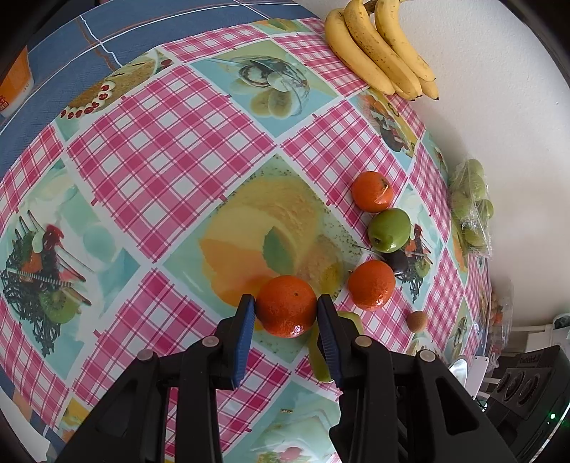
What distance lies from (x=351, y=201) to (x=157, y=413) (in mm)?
201

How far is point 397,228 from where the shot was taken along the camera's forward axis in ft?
0.554

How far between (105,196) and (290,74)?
20.7cm

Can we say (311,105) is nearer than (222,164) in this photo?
No

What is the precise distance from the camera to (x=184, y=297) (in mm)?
122

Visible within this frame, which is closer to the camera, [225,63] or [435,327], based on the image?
[225,63]

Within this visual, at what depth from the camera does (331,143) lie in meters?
0.189

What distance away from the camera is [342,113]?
7.93 inches

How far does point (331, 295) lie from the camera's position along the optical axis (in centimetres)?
16.9

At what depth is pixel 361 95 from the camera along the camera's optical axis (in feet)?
0.744

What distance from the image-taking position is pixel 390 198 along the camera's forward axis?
0.173 m

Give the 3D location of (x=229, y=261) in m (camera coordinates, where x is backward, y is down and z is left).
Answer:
(-0.138, 0.011, 0.035)

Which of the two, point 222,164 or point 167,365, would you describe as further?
point 222,164

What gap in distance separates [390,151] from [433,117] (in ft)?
0.695

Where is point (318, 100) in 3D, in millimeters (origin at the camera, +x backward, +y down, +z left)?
(-189, -149, -35)

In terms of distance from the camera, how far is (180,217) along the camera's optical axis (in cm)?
12.7

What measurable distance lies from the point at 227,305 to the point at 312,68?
0.866 ft
